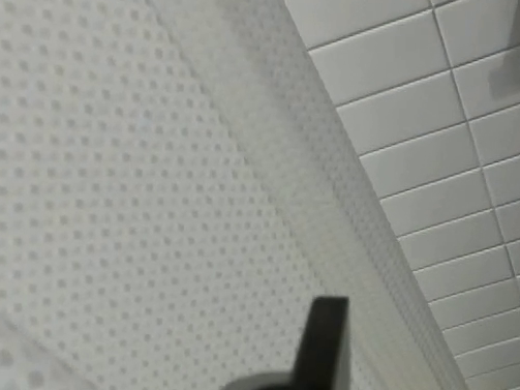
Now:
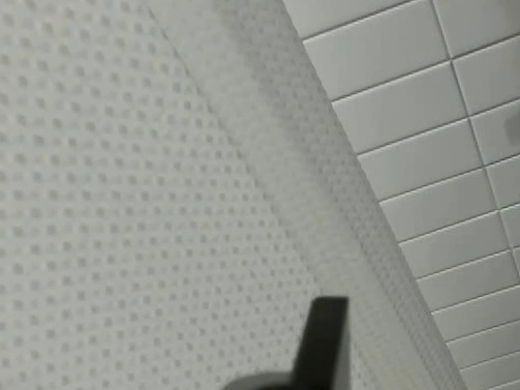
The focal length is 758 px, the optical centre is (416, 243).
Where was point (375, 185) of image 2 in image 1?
[356, 138]
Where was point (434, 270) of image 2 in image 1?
[416, 228]
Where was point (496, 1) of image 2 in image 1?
out of view
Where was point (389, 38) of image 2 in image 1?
out of view
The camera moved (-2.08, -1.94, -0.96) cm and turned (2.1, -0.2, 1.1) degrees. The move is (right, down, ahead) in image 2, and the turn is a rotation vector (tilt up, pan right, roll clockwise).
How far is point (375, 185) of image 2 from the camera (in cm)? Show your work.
Match in image 1: (356, 138)
Lens distortion: small
Corrected for the turn = (356, 138) rotated by (-2.1, 0.2, -1.1) degrees = (357, 167)
Disparity in x = 357 - 375 = -18 px
Pixels from centre = 357 - 416 = -59 px
Depth = (focal length * move right - pixels from centre * move ahead) / disparity = (758 * (-2.08) - (-59) * (-0.96)) / (-18) = (-1576.64 - 56.64) / (-18) = -1633.28 / (-18) = 90.7 cm
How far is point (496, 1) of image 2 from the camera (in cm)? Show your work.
Match in image 1: out of view, so can't triangulate
Estimated depth ≈ 74.8 cm
